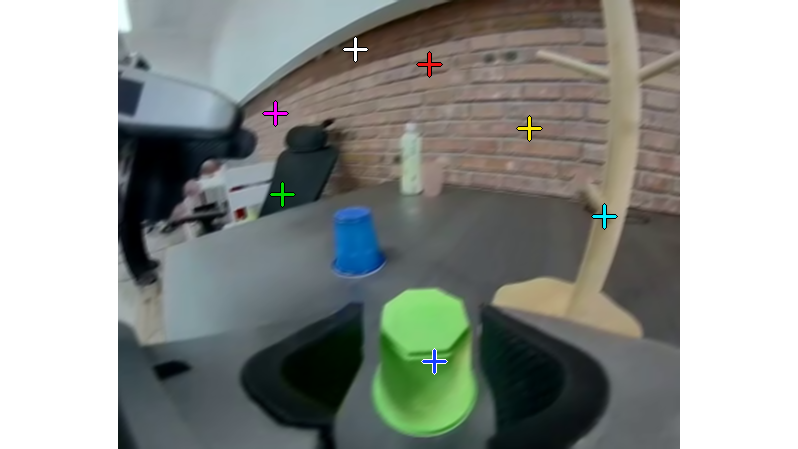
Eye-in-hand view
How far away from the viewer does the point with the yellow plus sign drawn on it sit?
21.2 inches.
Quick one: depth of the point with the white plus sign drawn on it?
32.4 inches.
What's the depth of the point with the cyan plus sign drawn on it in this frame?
4.1 inches.
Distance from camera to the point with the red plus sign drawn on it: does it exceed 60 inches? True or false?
False.
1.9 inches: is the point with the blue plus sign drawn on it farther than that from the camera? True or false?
True.
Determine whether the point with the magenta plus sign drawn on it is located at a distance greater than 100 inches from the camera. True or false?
False.
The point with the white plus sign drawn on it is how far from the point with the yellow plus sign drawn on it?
34.7 inches.
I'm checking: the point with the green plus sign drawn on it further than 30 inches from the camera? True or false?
True.
